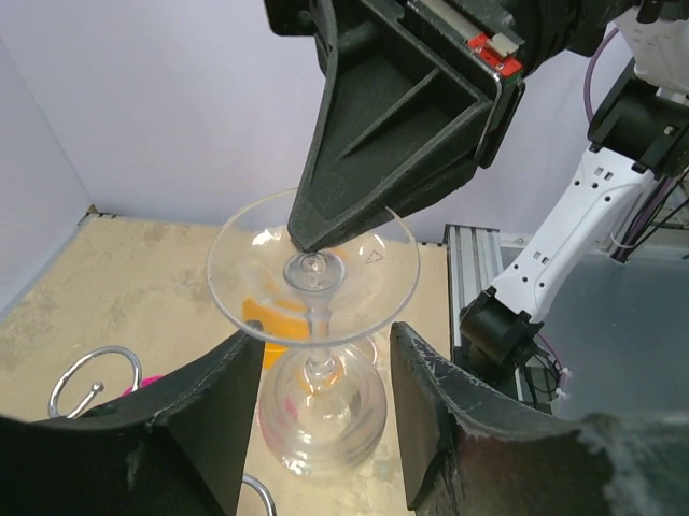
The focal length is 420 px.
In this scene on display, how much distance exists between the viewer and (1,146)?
667 mm

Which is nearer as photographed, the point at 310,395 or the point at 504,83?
the point at 504,83

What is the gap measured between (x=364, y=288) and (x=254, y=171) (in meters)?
0.673

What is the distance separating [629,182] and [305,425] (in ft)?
1.306

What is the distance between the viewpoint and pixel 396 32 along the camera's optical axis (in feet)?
0.517

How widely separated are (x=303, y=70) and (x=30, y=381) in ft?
1.951

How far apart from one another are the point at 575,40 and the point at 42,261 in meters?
0.875

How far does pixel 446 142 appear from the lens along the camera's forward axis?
144 mm

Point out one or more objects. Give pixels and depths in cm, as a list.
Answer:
- small red tag [497,48]: 13.9 cm

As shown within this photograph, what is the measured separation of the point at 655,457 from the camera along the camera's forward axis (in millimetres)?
31

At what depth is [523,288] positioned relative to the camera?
47.1 centimetres

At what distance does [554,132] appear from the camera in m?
0.646

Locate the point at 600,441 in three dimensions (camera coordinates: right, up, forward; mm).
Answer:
(20, -15, 33)

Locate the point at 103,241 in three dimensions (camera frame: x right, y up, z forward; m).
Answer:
(-0.467, 0.039, 0.788)

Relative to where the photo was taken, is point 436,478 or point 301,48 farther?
point 301,48

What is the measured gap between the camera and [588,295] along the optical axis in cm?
69.2

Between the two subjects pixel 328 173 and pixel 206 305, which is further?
pixel 206 305

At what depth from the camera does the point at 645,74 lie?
0.365 metres
